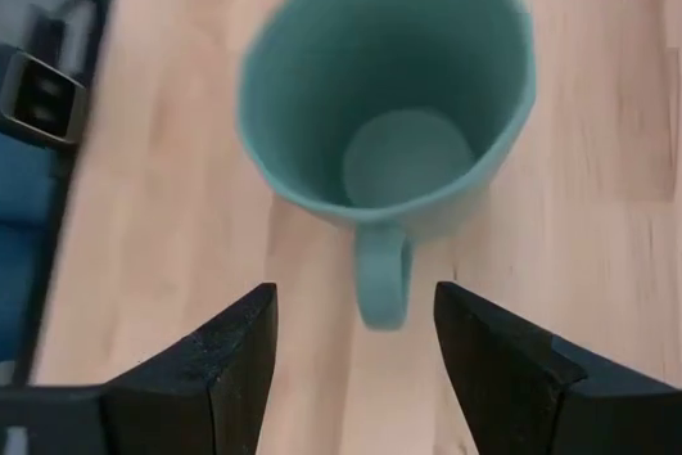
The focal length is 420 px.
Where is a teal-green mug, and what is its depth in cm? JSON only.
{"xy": [389, 81], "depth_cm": 18.5}
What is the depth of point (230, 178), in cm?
24.1
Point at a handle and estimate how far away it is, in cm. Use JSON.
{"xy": [383, 255], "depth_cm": 12.3}
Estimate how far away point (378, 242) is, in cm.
12.3
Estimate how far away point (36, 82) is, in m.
0.259
